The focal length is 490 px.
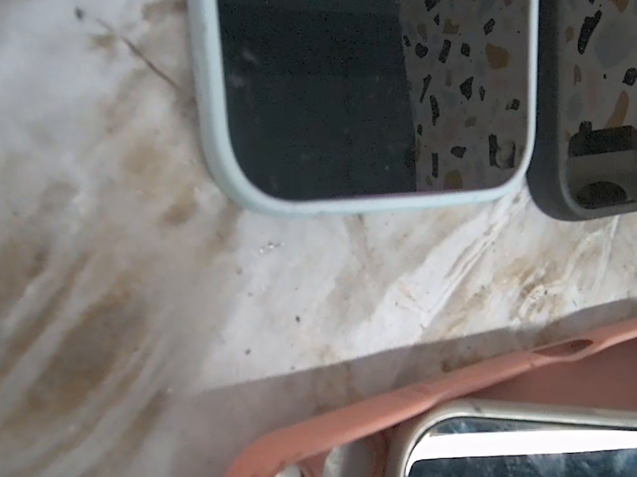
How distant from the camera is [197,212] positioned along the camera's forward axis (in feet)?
0.29

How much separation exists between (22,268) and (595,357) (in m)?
0.14

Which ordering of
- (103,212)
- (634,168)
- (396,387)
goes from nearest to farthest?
(103,212)
(396,387)
(634,168)

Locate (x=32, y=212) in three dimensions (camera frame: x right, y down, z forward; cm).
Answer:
(-4.4, -0.3, 7.7)

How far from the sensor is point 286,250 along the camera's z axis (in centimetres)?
9.7

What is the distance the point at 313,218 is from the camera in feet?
0.33

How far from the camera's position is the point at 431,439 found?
95mm

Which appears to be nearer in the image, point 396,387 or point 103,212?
point 103,212

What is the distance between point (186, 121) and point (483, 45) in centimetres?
6.2

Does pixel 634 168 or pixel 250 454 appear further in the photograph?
pixel 634 168

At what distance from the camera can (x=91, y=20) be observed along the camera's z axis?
0.268 ft

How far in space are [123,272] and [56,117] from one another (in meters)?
0.02

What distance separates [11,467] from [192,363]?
1.25 inches

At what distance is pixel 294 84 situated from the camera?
0.09 meters

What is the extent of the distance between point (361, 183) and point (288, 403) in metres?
0.04

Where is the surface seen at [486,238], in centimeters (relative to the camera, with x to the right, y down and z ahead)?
(4.2, 0.1, 12.1)

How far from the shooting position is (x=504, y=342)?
0.12 m

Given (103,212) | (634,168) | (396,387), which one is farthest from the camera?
(634,168)

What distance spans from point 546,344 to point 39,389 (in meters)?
0.12

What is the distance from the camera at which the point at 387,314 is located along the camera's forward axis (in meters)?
0.11

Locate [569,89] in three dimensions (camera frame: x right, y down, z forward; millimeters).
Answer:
(59, -32, 120)

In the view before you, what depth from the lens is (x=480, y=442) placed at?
97mm

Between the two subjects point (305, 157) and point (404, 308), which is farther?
point (404, 308)
